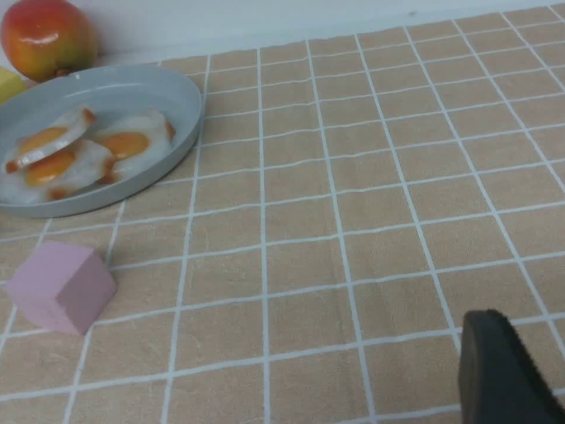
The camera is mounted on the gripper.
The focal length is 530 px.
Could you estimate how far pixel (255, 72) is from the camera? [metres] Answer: approx. 0.492 metres
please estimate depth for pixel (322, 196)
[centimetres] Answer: approx. 35.1 centimetres
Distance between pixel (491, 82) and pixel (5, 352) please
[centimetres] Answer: approx. 38.5 centimetres
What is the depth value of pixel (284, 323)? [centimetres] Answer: approx. 28.2 centimetres
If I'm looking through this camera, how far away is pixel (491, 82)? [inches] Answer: approx. 16.7 inches
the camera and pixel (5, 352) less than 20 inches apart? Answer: yes
